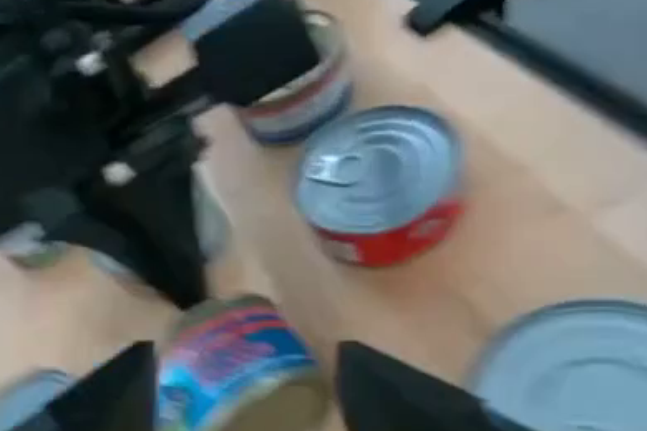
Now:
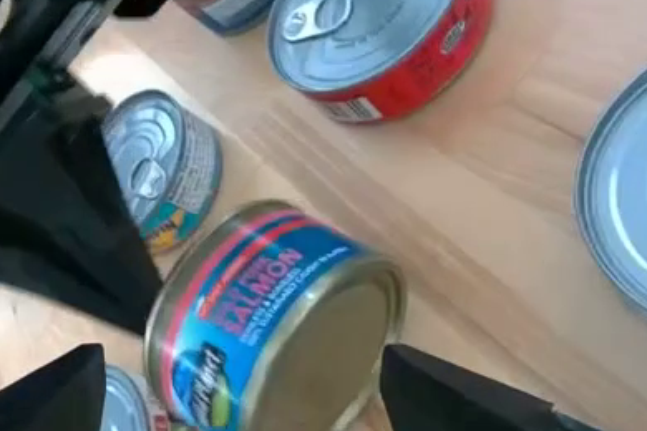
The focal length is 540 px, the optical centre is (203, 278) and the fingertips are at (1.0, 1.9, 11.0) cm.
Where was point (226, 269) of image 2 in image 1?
[213, 337]
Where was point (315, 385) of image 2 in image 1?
out of view
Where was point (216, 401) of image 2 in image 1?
out of view
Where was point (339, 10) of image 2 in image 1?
[353, 171]
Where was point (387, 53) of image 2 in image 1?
[379, 220]
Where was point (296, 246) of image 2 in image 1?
[269, 340]
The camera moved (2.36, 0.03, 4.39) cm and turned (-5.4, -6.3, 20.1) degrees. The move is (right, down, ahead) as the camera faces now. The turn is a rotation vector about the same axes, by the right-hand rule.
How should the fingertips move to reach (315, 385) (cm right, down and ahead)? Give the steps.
In image 1: out of view, so can't triangulate
Depth ≈ 16.0 cm
Right of the camera = (x - centre x) * depth / focal length = (315 - 203) * 16.0 / 540 = 3.3 cm
Down from the camera = (y - centre y) * depth / focal length = (385 - 278) * 16.0 / 540 = 3.2 cm
Offset = (right, down, depth) - fingertips = (3.3, 3.2, 16.0) - (1.0, 1.9, 11.0) = (2.3, 1.3, 5.0) cm
Between the fingers? no
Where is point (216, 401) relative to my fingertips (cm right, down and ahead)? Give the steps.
In image 1: out of view, so can't triangulate
Depth ≈ 15.1 cm
Right of the camera = (x - centre x) * depth / focal length = (216 - 203) * 15.1 / 540 = 0.4 cm
Down from the camera = (y - centre y) * depth / focal length = (401 - 278) * 15.1 / 540 = 3.4 cm
Offset = (right, down, depth) - fingertips = (0.4, 3.4, 15.1) - (1.0, 1.9, 11.0) = (-0.6, 1.5, 4.1) cm
Between the fingers? no
